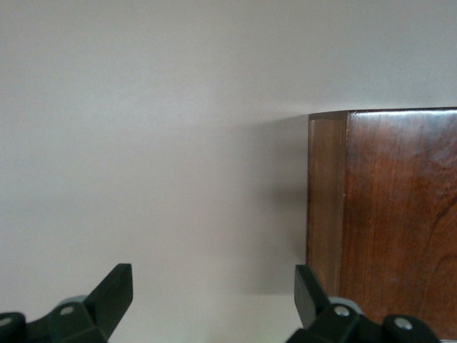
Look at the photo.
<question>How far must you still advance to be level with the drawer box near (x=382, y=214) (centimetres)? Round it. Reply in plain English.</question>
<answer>The drawer box near (x=382, y=214) lies ahead of the gripper tips, along the gripper axis, by 22 centimetres.</answer>
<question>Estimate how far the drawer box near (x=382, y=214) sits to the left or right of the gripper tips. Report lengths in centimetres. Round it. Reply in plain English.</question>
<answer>With respect to the gripper tips, the lateral displacement of the drawer box near (x=382, y=214) is 22 centimetres to the right.</answer>
